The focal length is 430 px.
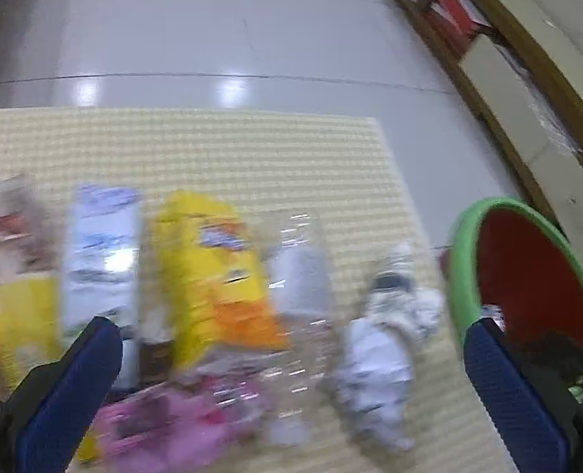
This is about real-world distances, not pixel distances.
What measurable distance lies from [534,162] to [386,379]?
1.208 meters

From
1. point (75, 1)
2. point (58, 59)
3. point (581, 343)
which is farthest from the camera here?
point (75, 1)

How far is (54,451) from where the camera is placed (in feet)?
0.231

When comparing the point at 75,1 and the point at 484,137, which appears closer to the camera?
the point at 75,1

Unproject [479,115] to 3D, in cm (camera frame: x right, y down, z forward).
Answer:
(69.2, -43.4, 141.5)

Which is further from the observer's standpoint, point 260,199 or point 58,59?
point 58,59

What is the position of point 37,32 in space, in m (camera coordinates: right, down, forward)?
(-0.745, -0.576, 0.972)

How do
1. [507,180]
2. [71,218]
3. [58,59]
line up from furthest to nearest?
[507,180] > [58,59] > [71,218]

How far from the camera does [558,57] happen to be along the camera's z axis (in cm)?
109.3

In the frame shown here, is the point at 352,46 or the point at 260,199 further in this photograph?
the point at 352,46

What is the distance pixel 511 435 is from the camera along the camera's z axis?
7.9cm

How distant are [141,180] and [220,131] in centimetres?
10.0

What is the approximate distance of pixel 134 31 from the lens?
1094 mm

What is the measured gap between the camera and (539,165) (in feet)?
3.881

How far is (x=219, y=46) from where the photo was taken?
3.833 feet

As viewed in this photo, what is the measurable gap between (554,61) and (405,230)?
42.78 inches

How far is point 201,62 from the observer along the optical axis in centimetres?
110.9

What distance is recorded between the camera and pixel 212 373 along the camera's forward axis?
0.241m

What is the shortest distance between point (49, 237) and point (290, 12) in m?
1.393

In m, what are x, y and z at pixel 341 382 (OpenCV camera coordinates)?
(0.035, 0.105, 0.292)

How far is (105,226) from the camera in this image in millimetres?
281

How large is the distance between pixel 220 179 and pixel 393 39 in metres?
1.439

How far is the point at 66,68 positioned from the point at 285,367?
1.030m
